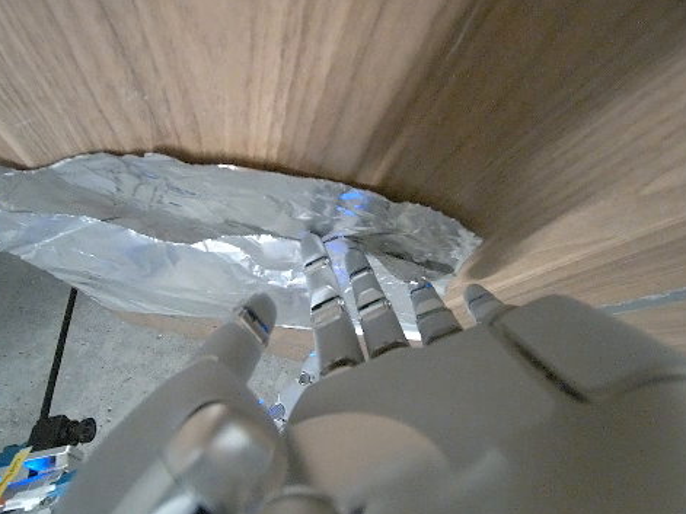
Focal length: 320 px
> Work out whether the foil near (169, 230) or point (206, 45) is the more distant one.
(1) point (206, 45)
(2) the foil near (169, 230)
2
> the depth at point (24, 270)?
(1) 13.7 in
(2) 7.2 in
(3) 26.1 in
3
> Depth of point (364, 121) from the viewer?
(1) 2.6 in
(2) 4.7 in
2
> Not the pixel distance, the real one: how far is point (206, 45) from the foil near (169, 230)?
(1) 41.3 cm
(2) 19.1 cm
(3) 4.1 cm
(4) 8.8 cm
4
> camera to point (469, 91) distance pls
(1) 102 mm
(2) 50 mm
1
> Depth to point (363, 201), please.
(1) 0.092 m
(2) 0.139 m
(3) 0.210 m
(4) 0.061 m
2
